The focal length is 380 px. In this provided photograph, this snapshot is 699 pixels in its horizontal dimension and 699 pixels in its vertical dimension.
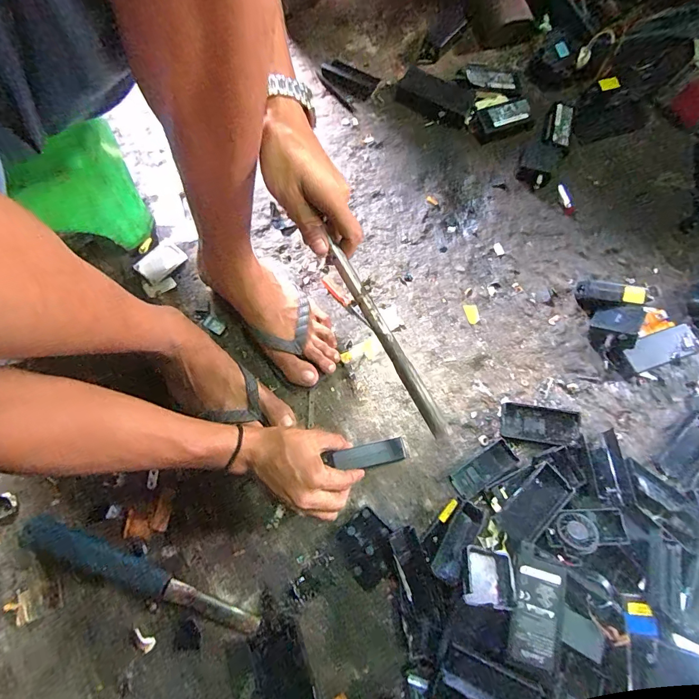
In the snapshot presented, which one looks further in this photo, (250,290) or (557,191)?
(557,191)

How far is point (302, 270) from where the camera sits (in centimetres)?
58.0

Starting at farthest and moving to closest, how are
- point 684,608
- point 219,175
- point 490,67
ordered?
point 490,67, point 684,608, point 219,175

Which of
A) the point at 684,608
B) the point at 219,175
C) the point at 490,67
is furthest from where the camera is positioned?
the point at 490,67

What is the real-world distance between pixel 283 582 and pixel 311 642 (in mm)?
70

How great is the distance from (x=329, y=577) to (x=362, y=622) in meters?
0.062

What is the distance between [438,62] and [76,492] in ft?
2.863

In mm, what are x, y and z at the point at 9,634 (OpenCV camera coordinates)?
(-392, 329, 442)

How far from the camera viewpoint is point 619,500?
0.479 meters

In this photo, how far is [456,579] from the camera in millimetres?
437

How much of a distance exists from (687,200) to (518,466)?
544 mm

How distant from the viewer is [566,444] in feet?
1.669

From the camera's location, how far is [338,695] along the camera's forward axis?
0.427 metres

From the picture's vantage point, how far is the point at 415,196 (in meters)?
0.620

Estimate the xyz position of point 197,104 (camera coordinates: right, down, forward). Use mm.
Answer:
(-111, -179, 281)

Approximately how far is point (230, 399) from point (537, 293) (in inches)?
18.45

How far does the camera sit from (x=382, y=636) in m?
0.444

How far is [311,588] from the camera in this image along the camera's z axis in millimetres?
461

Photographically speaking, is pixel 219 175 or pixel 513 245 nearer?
pixel 219 175

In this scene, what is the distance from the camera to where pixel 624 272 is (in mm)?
595

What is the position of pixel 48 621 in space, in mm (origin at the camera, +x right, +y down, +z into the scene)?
(-349, 315, 444)

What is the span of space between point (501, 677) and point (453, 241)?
543 millimetres
